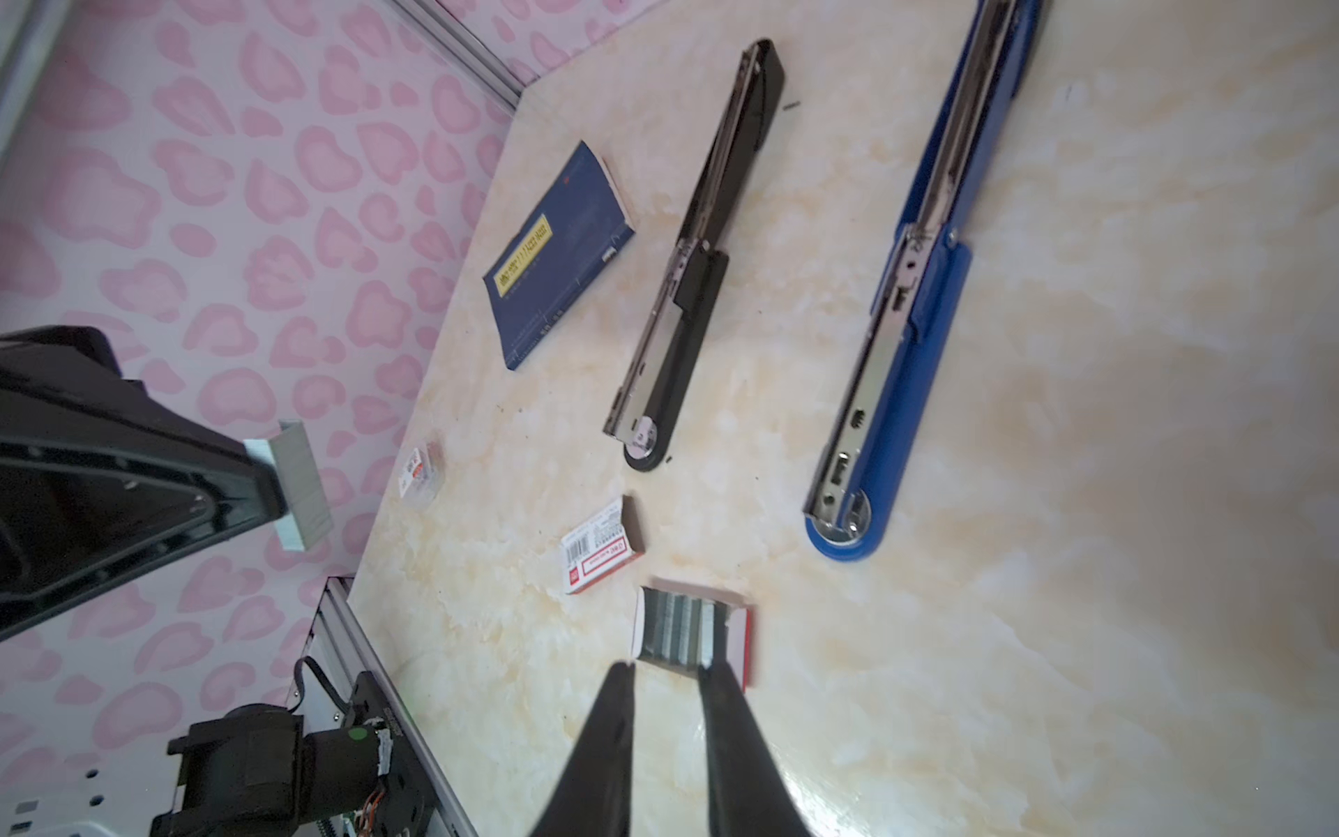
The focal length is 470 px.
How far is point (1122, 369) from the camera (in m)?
0.179
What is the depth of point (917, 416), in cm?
22.1
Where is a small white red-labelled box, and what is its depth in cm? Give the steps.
Location: (602, 545)
Endpoints: (584, 521), (614, 570)
Apparent span = √((614 - 584)² + (570 - 521)²) = 57 px
Physical span ≈ 4.1 cm
Distance from the camera = focal length · physical span / apparent span = 470 · 4.1 / 57 = 33.8 cm
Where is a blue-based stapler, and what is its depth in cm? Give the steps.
Location: (848, 507)
Endpoints: (887, 262), (961, 286)
Apparent span = √((961 - 887)² + (286 - 262)²) = 78 px
Physical span ≈ 3.8 cm
Distance from the camera = focal length · physical span / apparent span = 470 · 3.8 / 78 = 22.9 cm
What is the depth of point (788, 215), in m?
0.304
